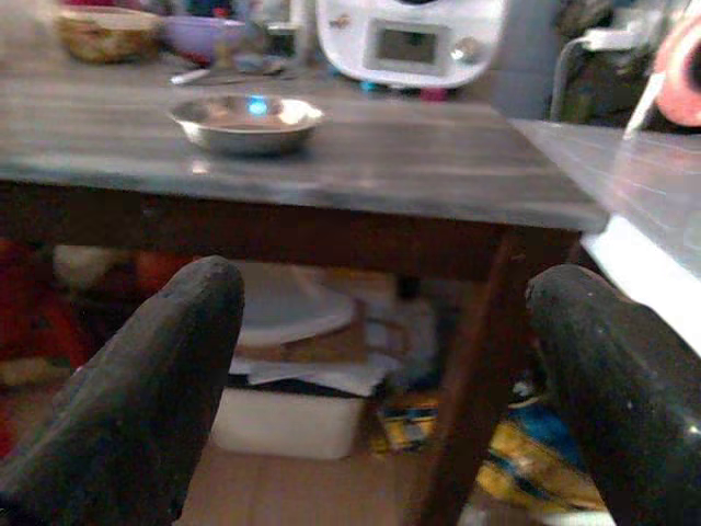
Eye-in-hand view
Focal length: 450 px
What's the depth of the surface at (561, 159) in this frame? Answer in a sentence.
The camera is 47.7 cm from the surface at (561, 159).
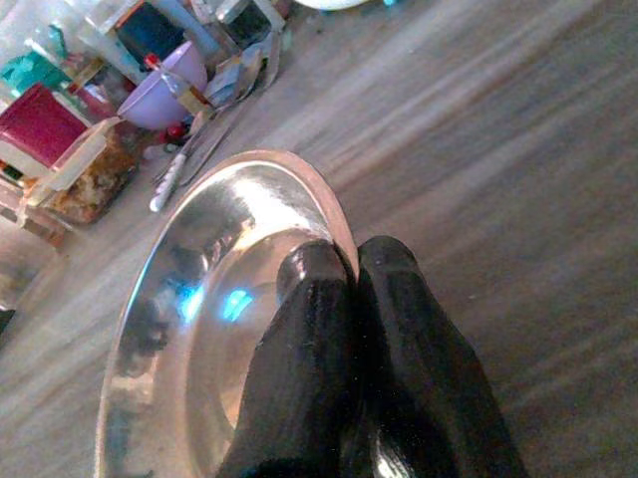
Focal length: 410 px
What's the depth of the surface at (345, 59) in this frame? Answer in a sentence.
The camera is 29.6 cm from the surface at (345, 59).
